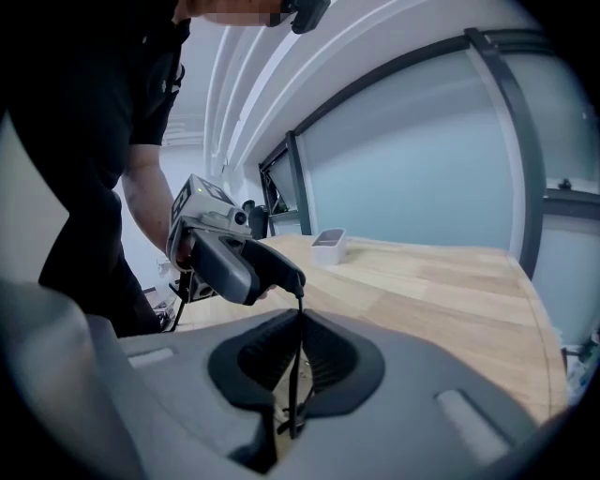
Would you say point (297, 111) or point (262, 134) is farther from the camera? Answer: Point (262, 134).
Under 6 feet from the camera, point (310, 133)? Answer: Yes.
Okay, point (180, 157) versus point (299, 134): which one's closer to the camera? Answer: Point (299, 134).
